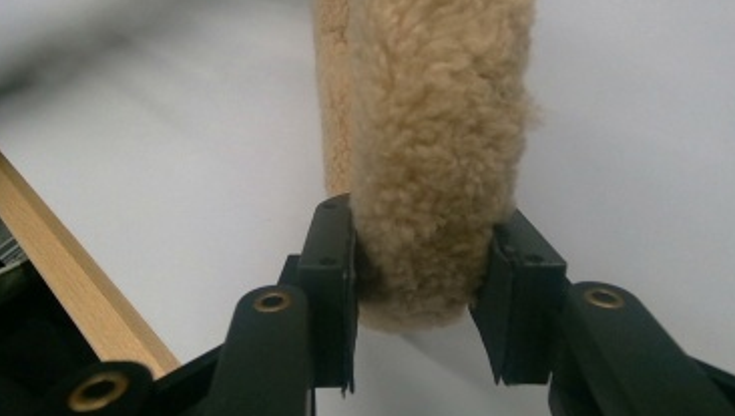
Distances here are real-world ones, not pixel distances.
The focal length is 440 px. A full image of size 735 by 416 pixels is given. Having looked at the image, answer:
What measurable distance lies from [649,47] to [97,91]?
325 millimetres

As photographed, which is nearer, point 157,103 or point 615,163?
point 615,163

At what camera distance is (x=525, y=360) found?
0.08 metres

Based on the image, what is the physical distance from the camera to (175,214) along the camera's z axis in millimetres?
211

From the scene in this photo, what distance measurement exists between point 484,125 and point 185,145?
203 millimetres

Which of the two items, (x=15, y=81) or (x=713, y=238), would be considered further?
(x=15, y=81)

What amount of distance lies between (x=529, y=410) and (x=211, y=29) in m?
0.29

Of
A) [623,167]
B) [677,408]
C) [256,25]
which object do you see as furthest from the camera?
[256,25]

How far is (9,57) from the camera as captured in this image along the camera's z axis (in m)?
0.33

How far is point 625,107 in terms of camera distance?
0.20 m

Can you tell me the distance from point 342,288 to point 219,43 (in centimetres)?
26.5

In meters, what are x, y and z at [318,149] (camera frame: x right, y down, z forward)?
(-0.024, -0.029, 0.218)

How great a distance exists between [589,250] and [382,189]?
0.391 feet

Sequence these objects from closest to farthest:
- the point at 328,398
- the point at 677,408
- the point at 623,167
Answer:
the point at 677,408, the point at 328,398, the point at 623,167

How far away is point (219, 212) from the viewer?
0.21m

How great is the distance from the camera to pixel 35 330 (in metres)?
0.25

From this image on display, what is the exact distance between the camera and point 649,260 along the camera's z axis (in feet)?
0.52

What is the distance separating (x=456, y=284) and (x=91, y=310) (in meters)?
0.18

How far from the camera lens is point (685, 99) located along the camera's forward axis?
19.6 cm

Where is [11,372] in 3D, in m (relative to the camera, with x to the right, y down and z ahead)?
(-0.187, 0.086, 0.232)

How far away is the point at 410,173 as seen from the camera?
7.6cm

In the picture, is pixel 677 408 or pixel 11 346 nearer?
pixel 677 408

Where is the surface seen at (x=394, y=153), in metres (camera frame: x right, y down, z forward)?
(0.005, -0.009, 0.075)
